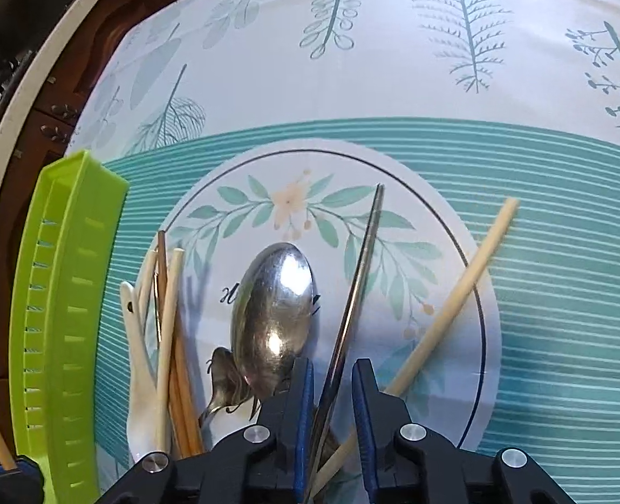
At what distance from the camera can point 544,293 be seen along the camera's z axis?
103mm

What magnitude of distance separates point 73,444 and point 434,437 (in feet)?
0.825

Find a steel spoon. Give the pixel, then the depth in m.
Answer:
(273, 313), 0.135 m

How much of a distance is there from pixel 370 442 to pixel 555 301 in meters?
0.088

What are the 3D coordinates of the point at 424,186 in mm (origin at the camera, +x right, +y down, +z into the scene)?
(47, -28, 132)

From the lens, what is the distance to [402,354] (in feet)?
0.395

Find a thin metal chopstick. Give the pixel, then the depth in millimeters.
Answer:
(357, 285), 132 millimeters

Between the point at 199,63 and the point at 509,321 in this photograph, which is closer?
the point at 509,321

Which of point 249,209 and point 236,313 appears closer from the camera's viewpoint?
point 236,313

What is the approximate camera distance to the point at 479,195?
0.122 m

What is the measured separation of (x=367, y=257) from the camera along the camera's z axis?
0.135 meters

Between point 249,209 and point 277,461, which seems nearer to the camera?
point 277,461

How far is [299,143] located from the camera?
163mm

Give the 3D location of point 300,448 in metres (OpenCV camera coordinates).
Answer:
(-0.003, 0.047, 0.071)

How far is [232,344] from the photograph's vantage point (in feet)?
0.462

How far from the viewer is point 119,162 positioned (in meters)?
0.239

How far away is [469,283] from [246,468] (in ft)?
0.324

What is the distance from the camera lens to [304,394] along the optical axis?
0.093 metres

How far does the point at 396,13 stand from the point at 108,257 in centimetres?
25.2
